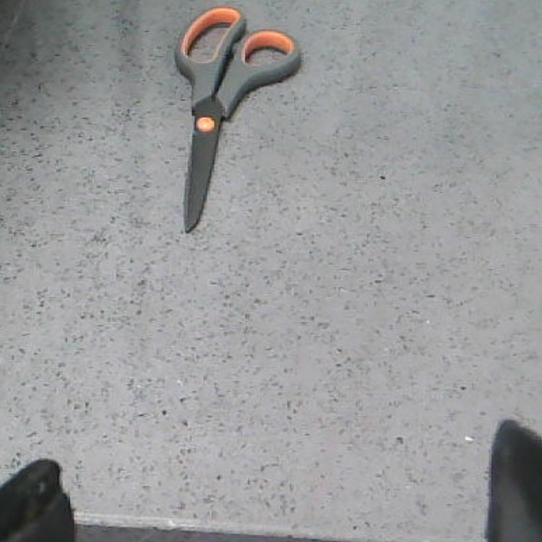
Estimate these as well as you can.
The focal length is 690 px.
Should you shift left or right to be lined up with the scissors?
Left.
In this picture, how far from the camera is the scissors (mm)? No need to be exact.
~430 mm.
